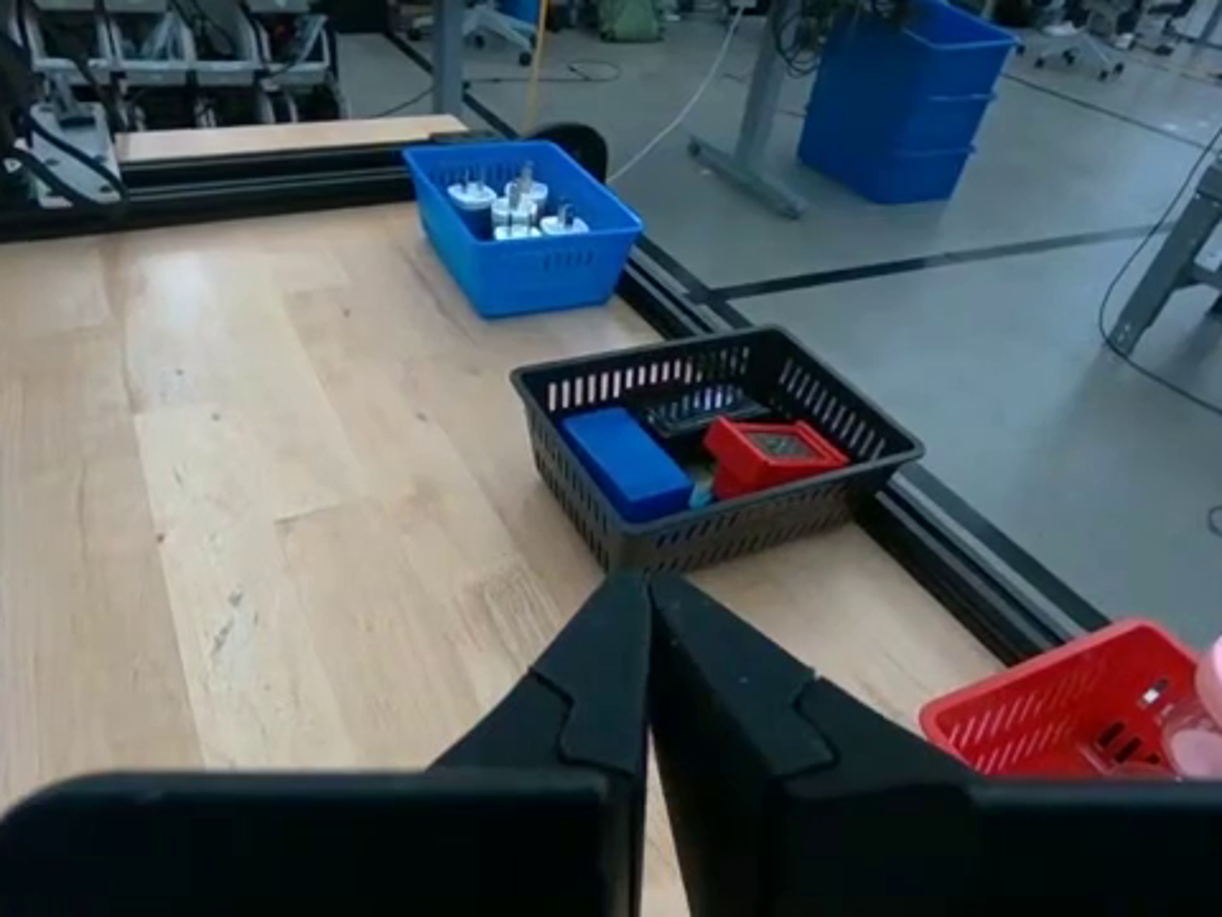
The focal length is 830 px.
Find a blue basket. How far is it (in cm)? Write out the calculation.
Pixel: (525, 276)
Opposite edges: (428, 235), (630, 210)
Span in pixels = √((630 - 428)² + (235 - 210)²) = 204 px
Actual span ≈ 13.4 cm
Depth = focal length · actual span / span in pixels = 830 · 13.4 / 204 = 54.5 cm
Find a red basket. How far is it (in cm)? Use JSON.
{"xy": [1057, 717], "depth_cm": 28.8}
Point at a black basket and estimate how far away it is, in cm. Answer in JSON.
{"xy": [757, 360], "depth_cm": 43.2}
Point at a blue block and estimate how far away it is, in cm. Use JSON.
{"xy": [645, 482], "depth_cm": 36.1}
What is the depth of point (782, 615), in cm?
35.4
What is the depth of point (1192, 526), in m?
1.787
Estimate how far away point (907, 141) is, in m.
2.863
